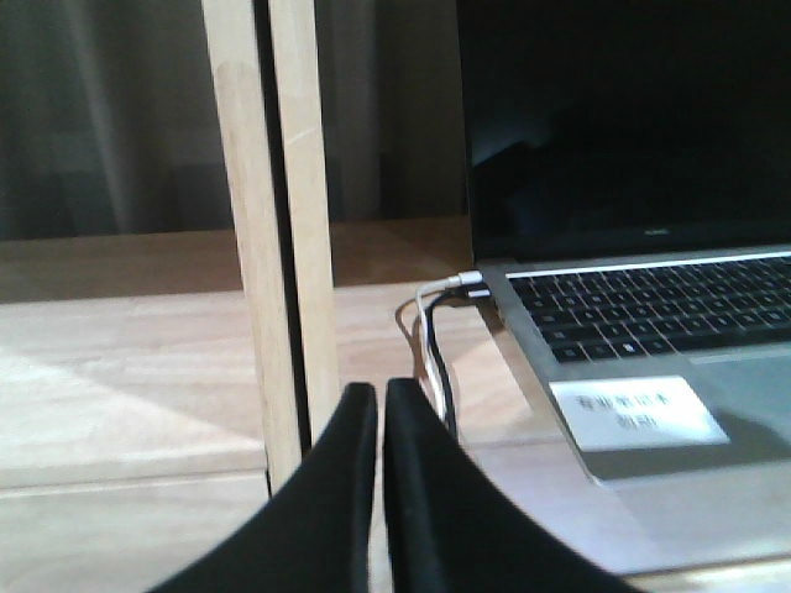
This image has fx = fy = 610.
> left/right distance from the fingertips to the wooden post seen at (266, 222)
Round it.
5cm left
